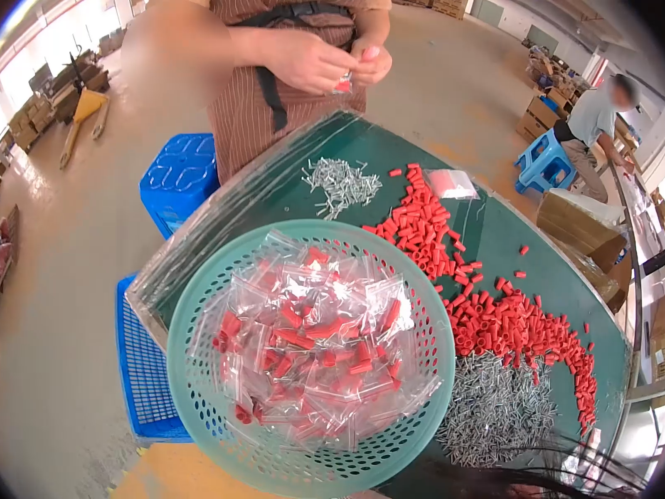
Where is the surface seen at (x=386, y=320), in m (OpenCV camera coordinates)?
(0.056, 0.073, 0.252)

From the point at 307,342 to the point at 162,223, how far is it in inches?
30.18

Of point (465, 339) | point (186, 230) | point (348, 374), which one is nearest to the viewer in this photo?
point (348, 374)

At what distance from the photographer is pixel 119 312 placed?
636mm

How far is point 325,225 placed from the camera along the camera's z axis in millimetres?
266

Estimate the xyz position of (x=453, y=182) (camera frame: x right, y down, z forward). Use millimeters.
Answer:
(226, -127, 430)

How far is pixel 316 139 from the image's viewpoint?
18.34 inches

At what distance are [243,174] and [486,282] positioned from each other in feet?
1.478

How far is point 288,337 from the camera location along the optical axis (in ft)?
0.758

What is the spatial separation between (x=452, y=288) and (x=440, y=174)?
0.716ft

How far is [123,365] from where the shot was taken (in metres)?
0.575

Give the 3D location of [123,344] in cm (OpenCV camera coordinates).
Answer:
(-72.5, 32.0, 61.6)

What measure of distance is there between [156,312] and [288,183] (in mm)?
288

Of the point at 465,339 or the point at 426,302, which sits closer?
the point at 426,302

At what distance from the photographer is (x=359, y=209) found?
39.8 cm

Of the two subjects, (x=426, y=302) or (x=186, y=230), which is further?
(x=186, y=230)

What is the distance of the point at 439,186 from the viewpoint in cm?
42.8

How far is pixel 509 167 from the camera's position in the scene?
253.1 centimetres

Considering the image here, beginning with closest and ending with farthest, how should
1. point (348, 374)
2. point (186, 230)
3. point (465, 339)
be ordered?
1. point (348, 374)
2. point (465, 339)
3. point (186, 230)

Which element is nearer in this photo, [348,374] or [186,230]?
[348,374]

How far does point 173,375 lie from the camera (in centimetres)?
17.8

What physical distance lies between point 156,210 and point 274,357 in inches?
28.01

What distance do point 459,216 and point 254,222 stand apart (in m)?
0.350
